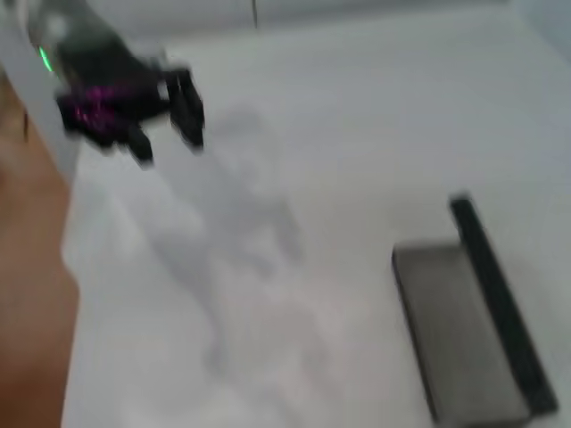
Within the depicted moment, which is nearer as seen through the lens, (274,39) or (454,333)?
(454,333)

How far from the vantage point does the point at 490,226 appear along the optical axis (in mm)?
503

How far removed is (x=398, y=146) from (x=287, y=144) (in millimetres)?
120

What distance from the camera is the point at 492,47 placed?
0.70 m

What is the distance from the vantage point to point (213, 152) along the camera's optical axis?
0.59 m

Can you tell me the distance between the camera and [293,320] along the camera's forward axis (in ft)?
1.46

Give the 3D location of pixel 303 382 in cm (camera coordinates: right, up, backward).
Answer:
(0.9, -12.6, -40.7)

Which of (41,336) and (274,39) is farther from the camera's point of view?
(41,336)

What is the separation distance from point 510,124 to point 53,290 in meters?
1.10

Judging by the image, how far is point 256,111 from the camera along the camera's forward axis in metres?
0.64

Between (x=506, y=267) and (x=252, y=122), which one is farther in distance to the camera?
(x=252, y=122)

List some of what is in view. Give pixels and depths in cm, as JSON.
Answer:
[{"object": "brown strip", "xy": [27, 295], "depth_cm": 128.5}, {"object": "case", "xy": [473, 331], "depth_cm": 42.3}]

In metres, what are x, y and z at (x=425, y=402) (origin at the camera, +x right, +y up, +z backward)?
(0.097, -0.136, -0.394)

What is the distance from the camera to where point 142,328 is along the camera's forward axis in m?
0.45

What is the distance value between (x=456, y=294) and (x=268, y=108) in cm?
32.1

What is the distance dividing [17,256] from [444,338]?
1.25m

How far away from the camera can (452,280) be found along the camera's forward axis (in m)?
0.46

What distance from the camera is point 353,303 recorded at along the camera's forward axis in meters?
0.45
